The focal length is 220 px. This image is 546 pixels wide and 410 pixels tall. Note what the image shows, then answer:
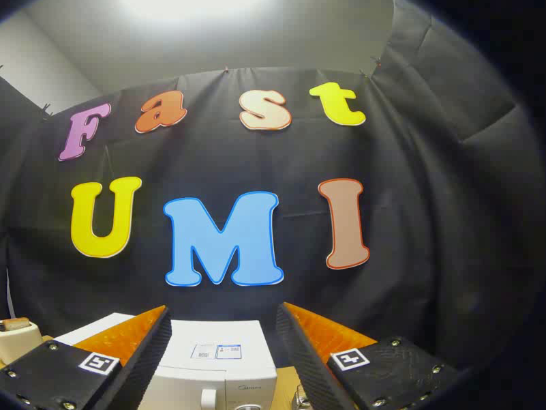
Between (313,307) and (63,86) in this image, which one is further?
(63,86)

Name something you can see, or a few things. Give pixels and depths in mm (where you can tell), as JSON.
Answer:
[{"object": "white microwave", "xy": [217, 381], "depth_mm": 209}, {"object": "vertical handle", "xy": [208, 409]}, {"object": "white toaster", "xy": [11, 338]}]

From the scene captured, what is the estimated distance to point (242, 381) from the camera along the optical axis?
0.21 m

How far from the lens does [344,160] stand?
0.69 m

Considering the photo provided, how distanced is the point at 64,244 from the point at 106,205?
0.812ft

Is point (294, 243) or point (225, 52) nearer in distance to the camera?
point (294, 243)

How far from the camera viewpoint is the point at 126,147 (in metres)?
0.66

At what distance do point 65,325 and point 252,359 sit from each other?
75.6cm

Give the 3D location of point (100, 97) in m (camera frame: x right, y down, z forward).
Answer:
(-0.804, -0.652, 0.739)

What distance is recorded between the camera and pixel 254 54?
157.4 centimetres

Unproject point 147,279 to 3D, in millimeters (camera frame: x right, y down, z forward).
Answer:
(-358, 250, 541)

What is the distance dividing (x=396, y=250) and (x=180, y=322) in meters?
0.66

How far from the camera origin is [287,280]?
0.58 metres

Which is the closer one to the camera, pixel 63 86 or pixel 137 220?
pixel 137 220

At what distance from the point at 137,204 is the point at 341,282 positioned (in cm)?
67.5

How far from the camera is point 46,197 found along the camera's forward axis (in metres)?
0.54

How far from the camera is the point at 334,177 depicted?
26.43 inches

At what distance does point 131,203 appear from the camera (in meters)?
0.60
